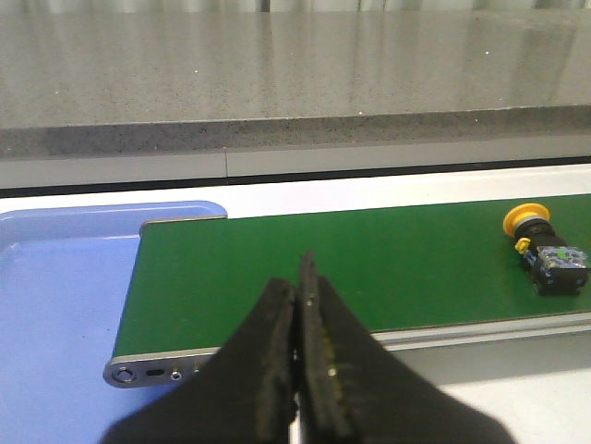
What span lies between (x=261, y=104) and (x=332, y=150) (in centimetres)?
11.3

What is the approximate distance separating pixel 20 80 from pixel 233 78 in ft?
0.995

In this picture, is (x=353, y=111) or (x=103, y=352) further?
(x=353, y=111)

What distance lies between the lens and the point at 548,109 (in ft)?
1.979

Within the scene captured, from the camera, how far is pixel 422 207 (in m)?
0.455

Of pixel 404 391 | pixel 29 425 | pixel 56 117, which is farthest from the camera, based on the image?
pixel 56 117

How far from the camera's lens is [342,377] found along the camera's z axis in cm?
7.1

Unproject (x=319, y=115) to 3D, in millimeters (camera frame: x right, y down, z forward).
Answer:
(29, -110, 576)

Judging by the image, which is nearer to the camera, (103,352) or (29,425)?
(29,425)

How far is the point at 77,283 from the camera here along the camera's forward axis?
1.474 ft

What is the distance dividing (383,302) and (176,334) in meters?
0.154

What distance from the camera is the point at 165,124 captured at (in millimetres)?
550

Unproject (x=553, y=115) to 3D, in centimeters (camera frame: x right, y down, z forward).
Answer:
(34.3, -11.5, 60.9)

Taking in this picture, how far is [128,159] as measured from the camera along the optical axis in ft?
1.894

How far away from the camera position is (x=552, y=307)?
344mm

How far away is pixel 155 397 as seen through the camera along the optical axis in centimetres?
34.9

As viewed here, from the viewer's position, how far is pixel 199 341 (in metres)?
0.313

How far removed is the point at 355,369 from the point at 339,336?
1.1 centimetres

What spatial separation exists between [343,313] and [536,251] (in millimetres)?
325

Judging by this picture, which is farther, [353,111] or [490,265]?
[353,111]

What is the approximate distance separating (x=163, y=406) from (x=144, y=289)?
1.015ft

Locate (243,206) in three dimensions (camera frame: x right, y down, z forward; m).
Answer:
(-0.066, 0.007, 0.567)

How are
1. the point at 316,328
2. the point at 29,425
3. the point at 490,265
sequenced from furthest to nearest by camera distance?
the point at 490,265, the point at 29,425, the point at 316,328
